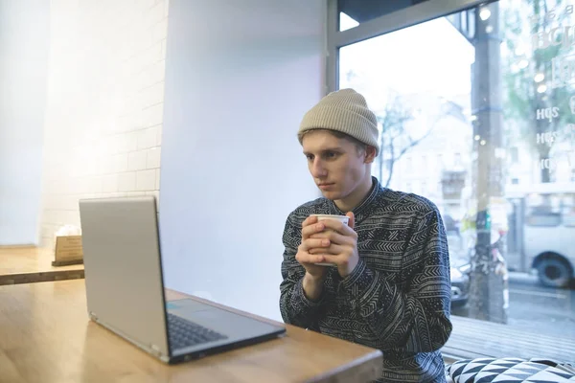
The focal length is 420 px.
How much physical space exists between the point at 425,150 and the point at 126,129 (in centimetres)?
151

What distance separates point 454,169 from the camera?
1.95 m

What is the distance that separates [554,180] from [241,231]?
53.7 inches

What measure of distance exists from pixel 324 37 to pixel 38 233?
2.41 metres

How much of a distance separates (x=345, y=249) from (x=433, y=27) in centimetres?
167

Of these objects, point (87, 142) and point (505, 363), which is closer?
point (505, 363)

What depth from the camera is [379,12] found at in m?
2.33

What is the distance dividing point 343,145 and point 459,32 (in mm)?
1286

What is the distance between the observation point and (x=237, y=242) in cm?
204

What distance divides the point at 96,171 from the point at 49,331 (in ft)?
5.68

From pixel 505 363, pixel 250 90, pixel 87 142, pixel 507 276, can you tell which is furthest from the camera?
pixel 87 142

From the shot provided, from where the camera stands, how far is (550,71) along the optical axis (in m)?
1.69

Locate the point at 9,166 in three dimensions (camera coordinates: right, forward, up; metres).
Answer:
(-1.87, 2.81, 0.17)

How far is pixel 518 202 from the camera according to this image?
1.73 meters

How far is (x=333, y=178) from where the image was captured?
111 cm

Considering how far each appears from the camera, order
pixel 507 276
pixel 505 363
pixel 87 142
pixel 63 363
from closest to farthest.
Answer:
pixel 63 363 → pixel 505 363 → pixel 507 276 → pixel 87 142

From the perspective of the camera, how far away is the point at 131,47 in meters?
2.13

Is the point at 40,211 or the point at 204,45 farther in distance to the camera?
the point at 40,211

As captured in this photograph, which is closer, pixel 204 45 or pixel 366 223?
pixel 366 223

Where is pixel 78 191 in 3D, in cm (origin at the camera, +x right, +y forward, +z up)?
(-130, 258, 0)

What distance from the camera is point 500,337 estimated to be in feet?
5.91

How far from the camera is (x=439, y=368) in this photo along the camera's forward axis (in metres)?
1.10

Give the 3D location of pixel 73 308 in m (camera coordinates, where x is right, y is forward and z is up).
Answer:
(-0.54, 1.05, -0.30)
